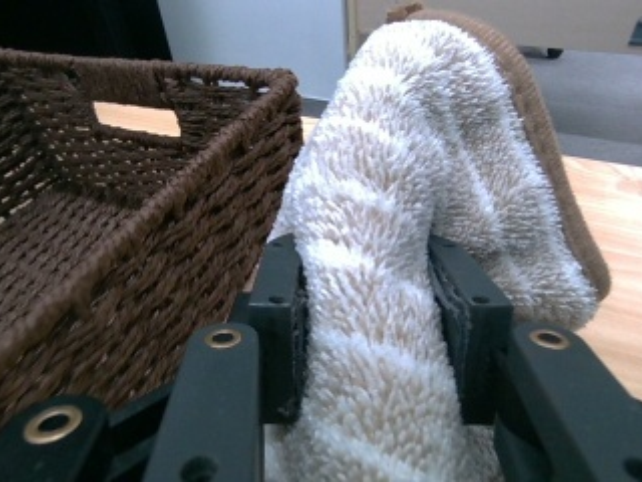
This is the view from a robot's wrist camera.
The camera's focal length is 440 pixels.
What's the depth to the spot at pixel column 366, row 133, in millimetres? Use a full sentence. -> The range from the camera to the spot at pixel column 366, row 133 is 91 millimeters.
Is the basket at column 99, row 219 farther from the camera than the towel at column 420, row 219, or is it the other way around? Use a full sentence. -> Of the basket at column 99, row 219 and the towel at column 420, row 219, the one with the larger depth is the basket.
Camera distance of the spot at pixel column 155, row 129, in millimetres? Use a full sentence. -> The camera depth at the spot at pixel column 155, row 129 is 464 millimeters.
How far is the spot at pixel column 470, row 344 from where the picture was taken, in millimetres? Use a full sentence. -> The range from the camera to the spot at pixel column 470, row 344 is 76 millimeters.
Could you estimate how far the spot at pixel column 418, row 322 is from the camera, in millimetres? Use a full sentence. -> Relative to the camera, the spot at pixel column 418, row 322 sits at a depth of 82 millimeters.
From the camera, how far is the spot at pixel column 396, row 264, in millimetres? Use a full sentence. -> Relative to the camera, the spot at pixel column 396, row 264 sits at a depth of 87 millimeters.
